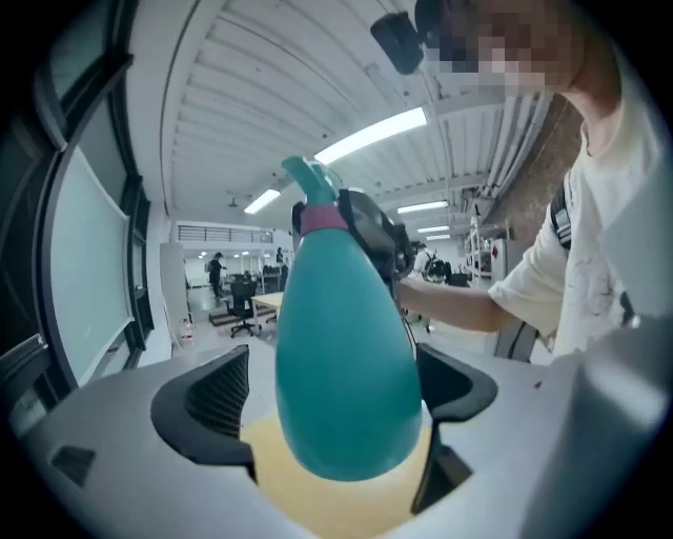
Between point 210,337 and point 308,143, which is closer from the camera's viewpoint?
point 308,143

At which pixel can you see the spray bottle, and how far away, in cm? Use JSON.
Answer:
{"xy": [347, 359], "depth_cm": 5.8}

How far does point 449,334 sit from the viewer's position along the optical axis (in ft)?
7.91

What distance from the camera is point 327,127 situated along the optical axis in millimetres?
1534

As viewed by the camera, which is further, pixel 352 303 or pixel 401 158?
pixel 401 158

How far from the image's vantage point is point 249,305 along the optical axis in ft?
9.25

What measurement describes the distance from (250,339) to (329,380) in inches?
127.85

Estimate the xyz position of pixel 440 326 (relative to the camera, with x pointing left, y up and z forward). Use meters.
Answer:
(-2.118, -1.168, 2.756)

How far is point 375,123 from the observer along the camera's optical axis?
110.4 centimetres

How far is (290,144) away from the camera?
5.787 ft

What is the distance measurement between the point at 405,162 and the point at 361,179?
0.88 m

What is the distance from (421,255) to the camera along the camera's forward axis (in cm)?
269.5

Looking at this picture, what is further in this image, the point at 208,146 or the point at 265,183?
the point at 265,183

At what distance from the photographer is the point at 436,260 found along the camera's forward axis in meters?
2.54

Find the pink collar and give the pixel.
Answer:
(321, 220)

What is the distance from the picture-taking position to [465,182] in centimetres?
236.9

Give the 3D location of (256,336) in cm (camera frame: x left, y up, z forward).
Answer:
(152.7, -130.1, 274.6)

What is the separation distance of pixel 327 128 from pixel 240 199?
8.200 ft

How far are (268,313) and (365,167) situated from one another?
3.97 metres
